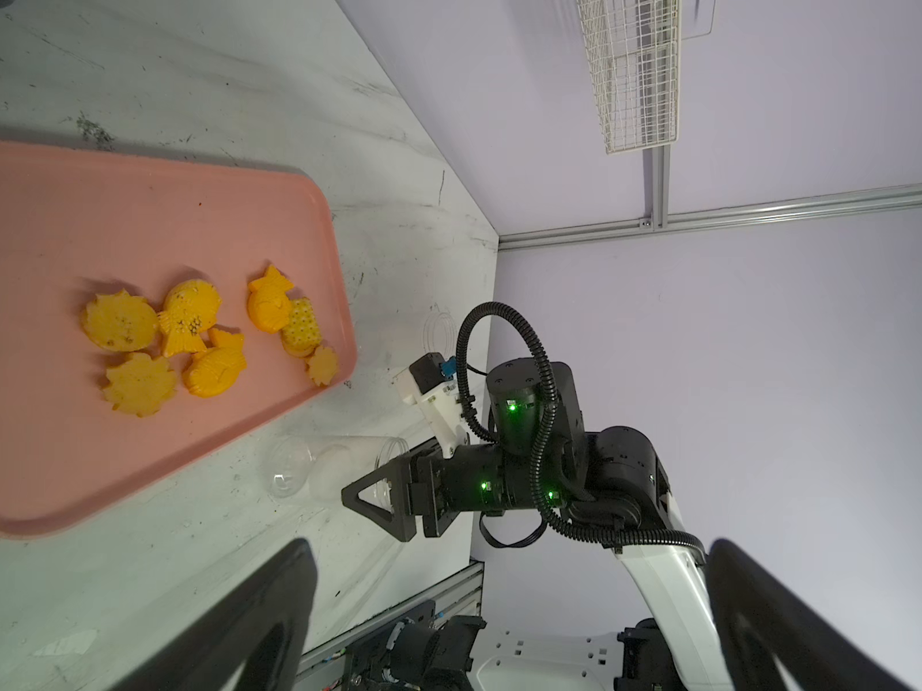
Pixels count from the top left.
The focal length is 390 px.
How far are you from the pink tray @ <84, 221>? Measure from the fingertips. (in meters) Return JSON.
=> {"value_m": 0.362}
